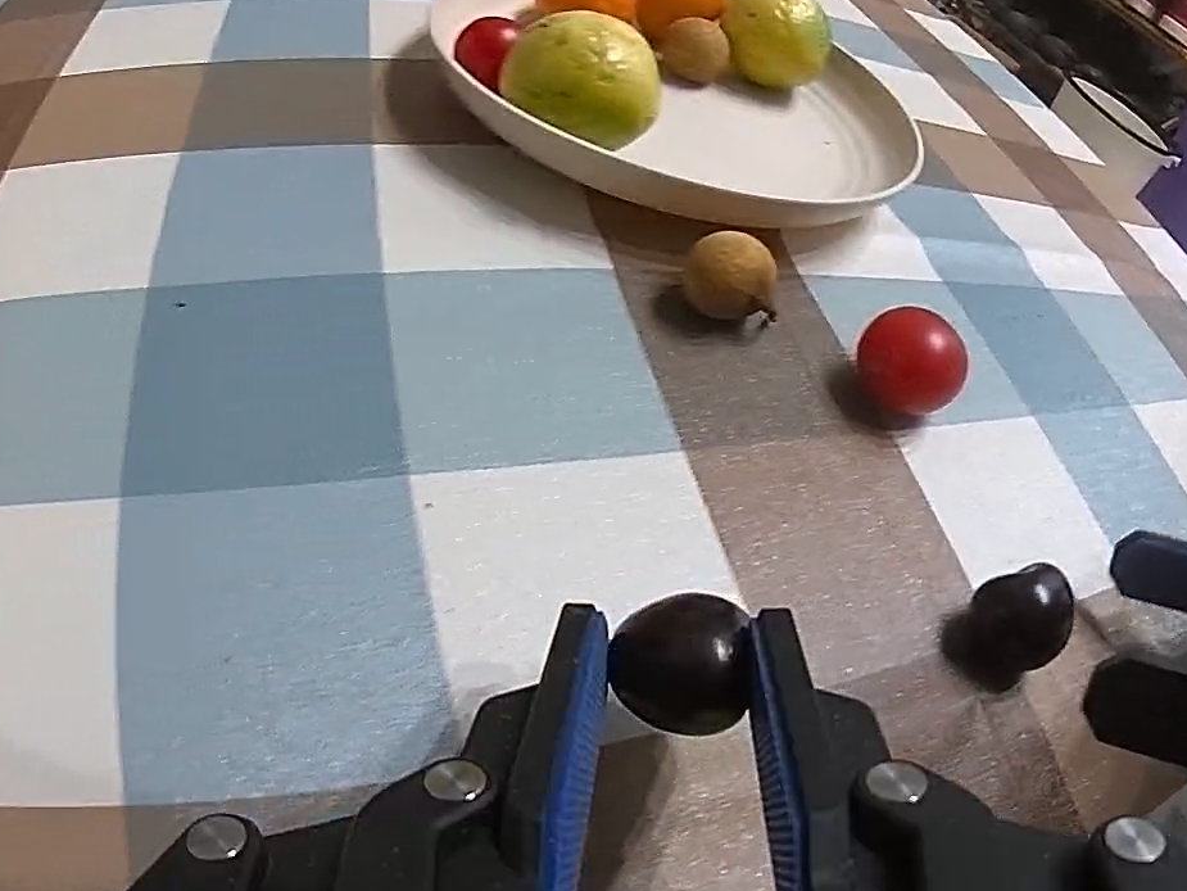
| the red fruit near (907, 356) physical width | 1.2 inches |
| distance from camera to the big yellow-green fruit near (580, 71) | 8.3 inches |
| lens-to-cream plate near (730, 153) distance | 11.1 inches |
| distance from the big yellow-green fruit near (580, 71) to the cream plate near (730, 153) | 3.4 inches |
